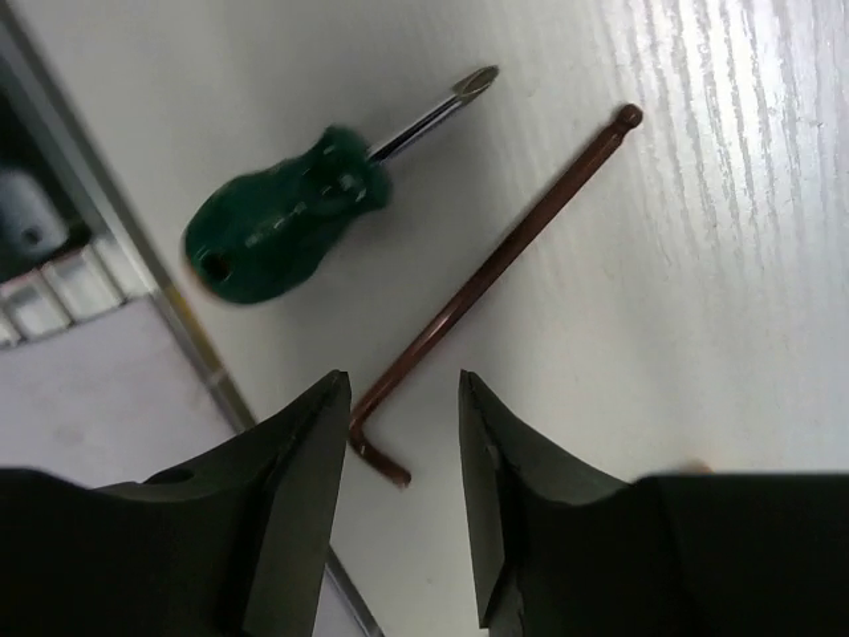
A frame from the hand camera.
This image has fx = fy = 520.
**Seen from the camera, is the motion left or right when the hand shifts sideways from where the green-handled screwdriver located at (260,235) is to where the hex key located at (597,153) is?**
Right.

**If the gripper moved right, as seen from its wrist camera, would that carry it toward the hex key located at (597,153)?**
Yes.

**If one arm comes in from the left edge of the photo and another from the right, which arm is farther from the green-handled screwdriver located at (260,235), right or left?**
Right.

